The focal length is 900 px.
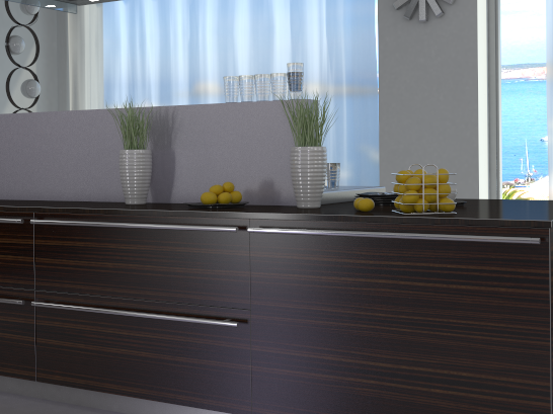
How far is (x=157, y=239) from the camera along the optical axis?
11.7 ft

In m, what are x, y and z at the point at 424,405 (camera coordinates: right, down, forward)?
(0.49, 0.66, 3.04)

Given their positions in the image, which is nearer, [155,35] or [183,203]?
[183,203]

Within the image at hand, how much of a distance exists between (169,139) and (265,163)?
1.71ft

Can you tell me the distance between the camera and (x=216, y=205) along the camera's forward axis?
3603 mm

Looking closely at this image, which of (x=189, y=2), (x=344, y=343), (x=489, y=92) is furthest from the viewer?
(x=189, y=2)

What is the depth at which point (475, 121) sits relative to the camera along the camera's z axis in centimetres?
631

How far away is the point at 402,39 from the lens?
654 cm

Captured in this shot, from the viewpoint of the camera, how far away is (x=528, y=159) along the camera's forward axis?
642cm

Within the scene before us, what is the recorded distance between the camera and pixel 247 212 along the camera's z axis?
3.38 m

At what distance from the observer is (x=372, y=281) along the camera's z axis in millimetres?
3113

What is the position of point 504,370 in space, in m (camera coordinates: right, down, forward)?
(0.72, 0.52, 2.90)

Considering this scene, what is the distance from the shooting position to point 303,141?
11.7 ft

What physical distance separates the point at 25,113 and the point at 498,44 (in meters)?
3.54

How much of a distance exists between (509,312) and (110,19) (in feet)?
19.4

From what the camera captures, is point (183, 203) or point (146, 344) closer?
point (146, 344)

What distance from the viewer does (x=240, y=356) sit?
340 centimetres

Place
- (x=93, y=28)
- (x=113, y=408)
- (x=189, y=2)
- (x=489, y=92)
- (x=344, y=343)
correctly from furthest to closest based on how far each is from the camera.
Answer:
(x=93, y=28), (x=189, y=2), (x=489, y=92), (x=113, y=408), (x=344, y=343)

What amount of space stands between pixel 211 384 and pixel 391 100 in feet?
11.9

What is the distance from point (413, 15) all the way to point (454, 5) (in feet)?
1.00

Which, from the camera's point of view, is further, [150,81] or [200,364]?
[150,81]

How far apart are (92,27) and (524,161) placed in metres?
4.04

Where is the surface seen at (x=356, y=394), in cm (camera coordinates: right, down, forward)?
(28, 65, 317)
